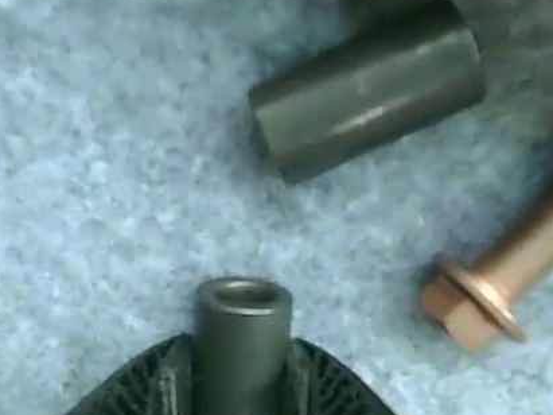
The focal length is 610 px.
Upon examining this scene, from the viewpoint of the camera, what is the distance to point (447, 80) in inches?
3.57

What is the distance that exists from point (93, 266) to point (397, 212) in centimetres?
5.8

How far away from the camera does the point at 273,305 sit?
0.105m

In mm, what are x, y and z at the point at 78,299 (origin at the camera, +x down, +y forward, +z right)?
(18, 118, -39)

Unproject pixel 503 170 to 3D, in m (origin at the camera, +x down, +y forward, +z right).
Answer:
(-0.006, 0.108, 0.040)

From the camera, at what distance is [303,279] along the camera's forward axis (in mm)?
114

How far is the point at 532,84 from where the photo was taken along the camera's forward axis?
0.105 meters

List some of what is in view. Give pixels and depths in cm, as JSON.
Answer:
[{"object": "copper-coloured flanged bolt", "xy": [550, 232], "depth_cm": 10.1}, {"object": "short dark-grey sleeve", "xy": [241, 390], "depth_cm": 10.7}]

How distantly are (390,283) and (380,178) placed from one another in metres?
0.020

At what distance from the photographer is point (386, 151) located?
0.355ft

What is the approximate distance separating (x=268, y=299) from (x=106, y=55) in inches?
2.04

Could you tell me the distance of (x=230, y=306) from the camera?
0.103 m

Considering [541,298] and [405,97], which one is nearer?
[405,97]

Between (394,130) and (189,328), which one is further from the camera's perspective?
(189,328)

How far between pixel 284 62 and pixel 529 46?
41mm

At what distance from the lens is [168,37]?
10.6cm

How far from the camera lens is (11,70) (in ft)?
0.355
